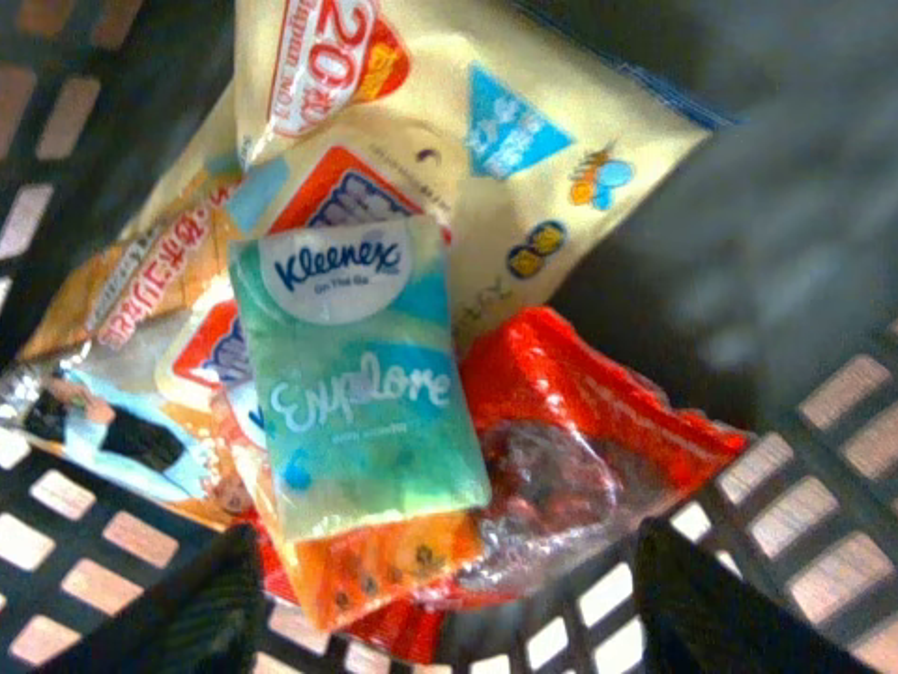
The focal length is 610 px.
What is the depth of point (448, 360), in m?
0.153
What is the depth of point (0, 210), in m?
0.164
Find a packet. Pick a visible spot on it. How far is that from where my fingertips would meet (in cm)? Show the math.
Where the fingertips would meet: at (446, 553), depth ≈ 9.5 cm
Packet: at (341, 287), depth ≈ 14.6 cm
Ahead = object depth - fingertip depth = 14.6 - 9.5 = 5.1 cm
Right of the fingertips ≈ -2.6 cm
Down from the fingertips ≈ -4.6 cm
Straight-line distance = √(ahead² + right² + down²) = √(5.1² + (-2.6)² + (-4.6)²) = 7.3 cm
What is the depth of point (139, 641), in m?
0.061
